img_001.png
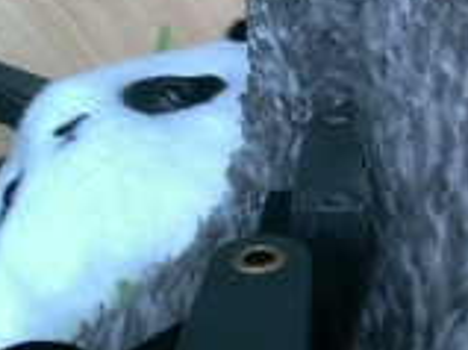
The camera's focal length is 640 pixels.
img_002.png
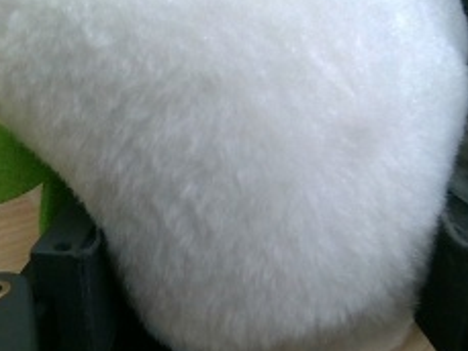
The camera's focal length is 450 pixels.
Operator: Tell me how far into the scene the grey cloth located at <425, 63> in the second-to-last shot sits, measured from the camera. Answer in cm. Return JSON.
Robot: {"estimate_cm": 8.5}
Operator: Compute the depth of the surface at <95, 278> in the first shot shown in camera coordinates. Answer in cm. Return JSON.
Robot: {"estimate_cm": 14.9}
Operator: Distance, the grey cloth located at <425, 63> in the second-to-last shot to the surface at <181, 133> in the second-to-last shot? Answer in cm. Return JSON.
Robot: {"estimate_cm": 8.1}
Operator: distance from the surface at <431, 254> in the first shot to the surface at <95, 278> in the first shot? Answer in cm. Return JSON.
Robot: {"estimate_cm": 9.2}
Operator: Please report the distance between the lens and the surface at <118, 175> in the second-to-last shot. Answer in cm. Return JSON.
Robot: {"estimate_cm": 15.4}
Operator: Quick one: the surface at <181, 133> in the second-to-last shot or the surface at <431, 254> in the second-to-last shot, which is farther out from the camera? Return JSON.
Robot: {"estimate": "surface at <181, 133> in the second-to-last shot"}
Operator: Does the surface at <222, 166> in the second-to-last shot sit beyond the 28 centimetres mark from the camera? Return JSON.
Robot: {"estimate": false}
